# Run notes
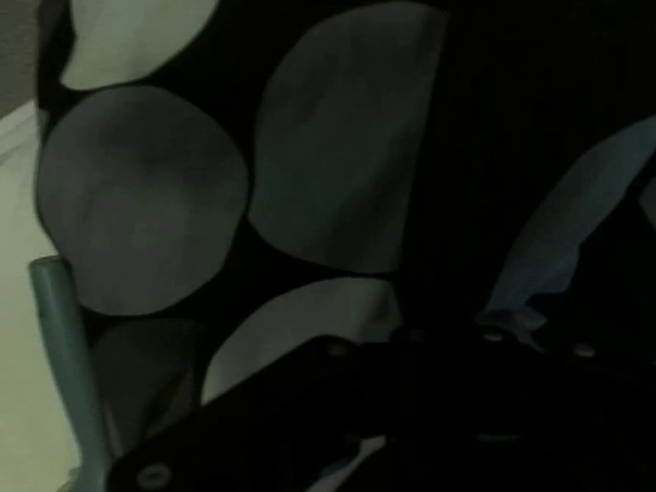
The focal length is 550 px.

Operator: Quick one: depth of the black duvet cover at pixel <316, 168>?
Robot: 178 millimetres or so.
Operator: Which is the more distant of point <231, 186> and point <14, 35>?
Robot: Looks like point <14, 35>.
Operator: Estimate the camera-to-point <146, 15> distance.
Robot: 171 millimetres.
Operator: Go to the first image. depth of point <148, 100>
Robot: The camera is 172 millimetres from point <148, 100>.
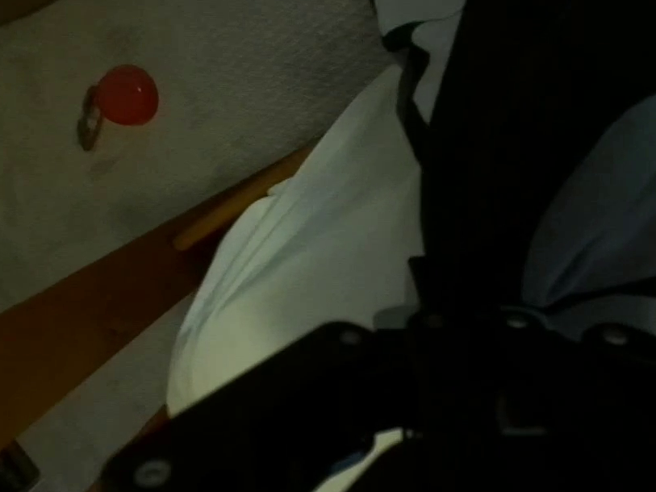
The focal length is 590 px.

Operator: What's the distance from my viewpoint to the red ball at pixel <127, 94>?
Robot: The red ball at pixel <127, 94> sits about 1126 millimetres away.
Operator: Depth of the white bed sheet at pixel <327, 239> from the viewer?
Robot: It's roughly 399 millimetres from the lens.
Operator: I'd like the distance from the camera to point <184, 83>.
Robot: The camera is 1138 millimetres from point <184, 83>.
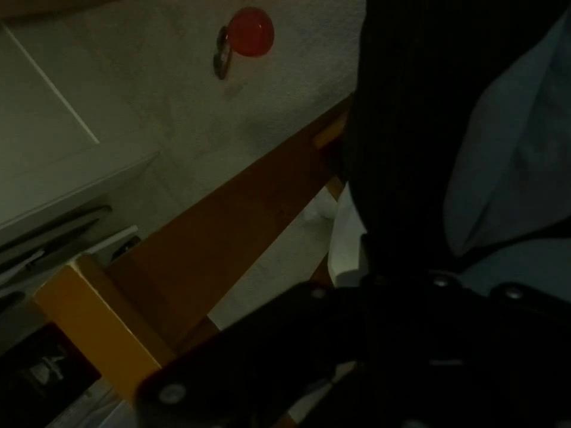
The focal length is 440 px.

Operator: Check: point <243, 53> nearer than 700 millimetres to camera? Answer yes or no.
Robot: No.
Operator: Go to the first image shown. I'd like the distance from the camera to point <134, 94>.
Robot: Around 171 millimetres.
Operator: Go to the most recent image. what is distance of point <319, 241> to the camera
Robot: Estimated at 1364 millimetres.
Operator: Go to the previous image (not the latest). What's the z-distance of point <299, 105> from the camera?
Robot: It's about 1087 millimetres away.
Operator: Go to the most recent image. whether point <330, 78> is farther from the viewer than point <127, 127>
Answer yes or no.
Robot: No.
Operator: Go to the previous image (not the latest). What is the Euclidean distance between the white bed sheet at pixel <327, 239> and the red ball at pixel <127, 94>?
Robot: Best guess: 870 millimetres.
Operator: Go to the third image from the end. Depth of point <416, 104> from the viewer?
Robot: 176 millimetres.
